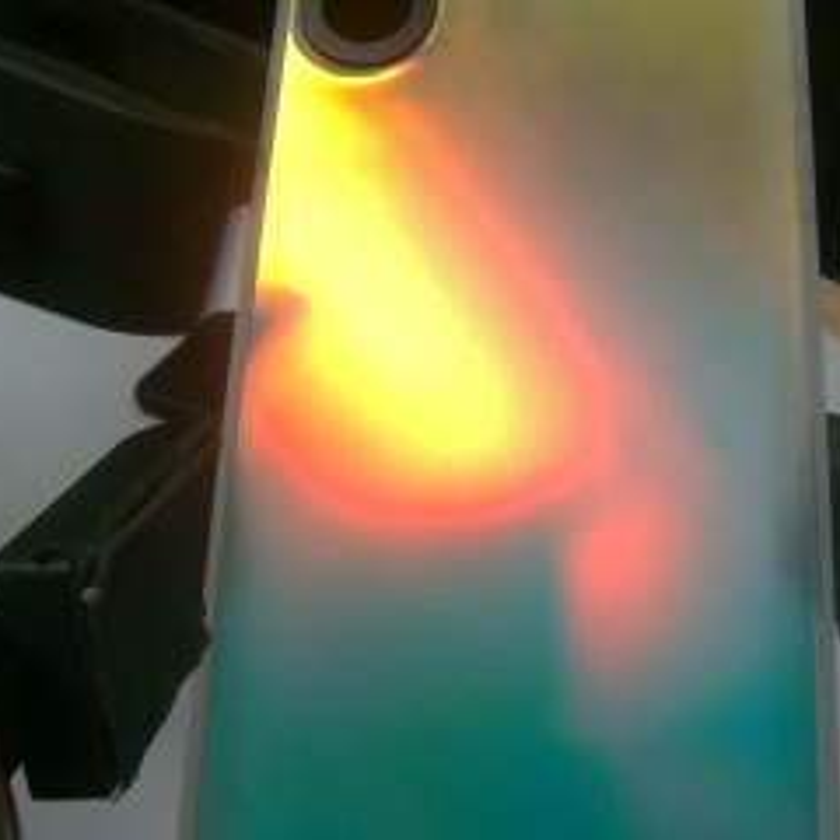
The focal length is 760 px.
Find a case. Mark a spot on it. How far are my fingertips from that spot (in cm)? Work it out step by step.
Where the fingertips would meet: at (496, 463), depth: about 11.2 cm
Case: at (502, 526), depth: about 7.7 cm
Ahead = object depth - fingertip depth = 7.7 - 11.2 = -3.5 cm
Right of the fingertips: about -0.2 cm
Down from the fingertips: about 0.4 cm
Total distance = sqrt(ahead^2 + right^2 + down^2) = sqrt((-3.5)^2 + (-0.2)^2 + 0.4^2) = 3.5 cm
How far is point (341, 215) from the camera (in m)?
0.085
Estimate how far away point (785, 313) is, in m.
0.080
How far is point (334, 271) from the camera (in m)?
0.083
